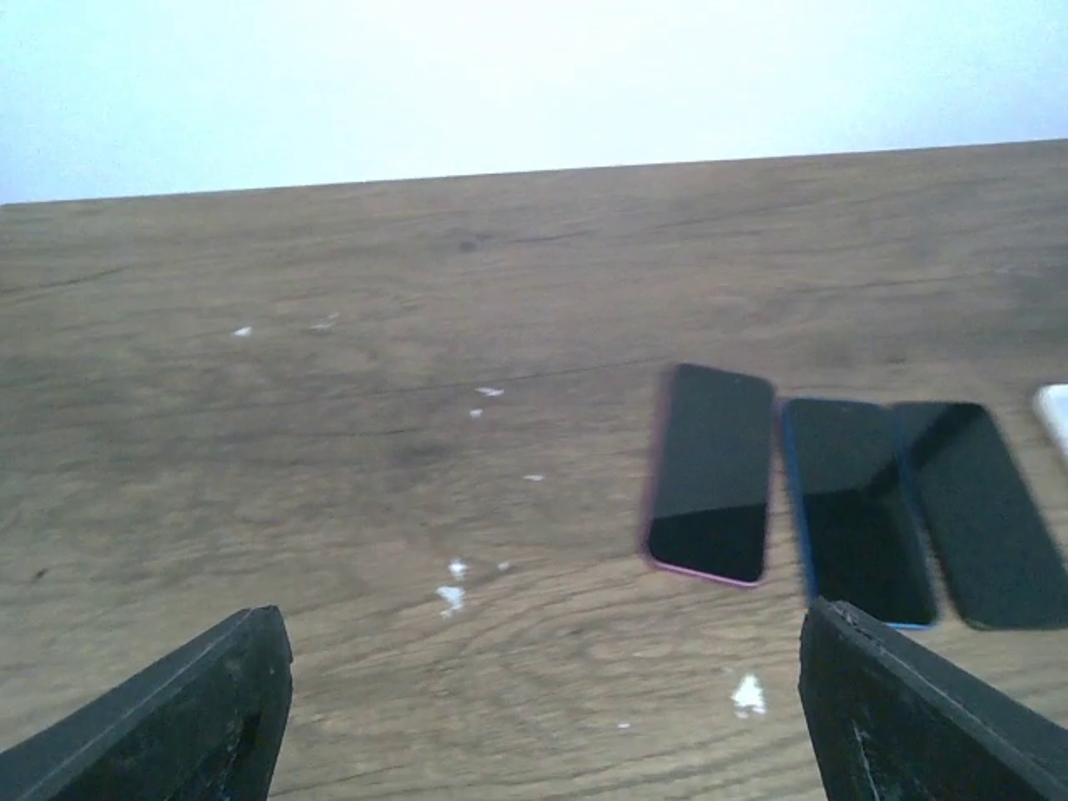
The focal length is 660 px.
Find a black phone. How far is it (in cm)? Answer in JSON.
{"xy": [1007, 579], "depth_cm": 36.7}
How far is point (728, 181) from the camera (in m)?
0.581
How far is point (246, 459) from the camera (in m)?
0.405
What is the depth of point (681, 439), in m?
0.419
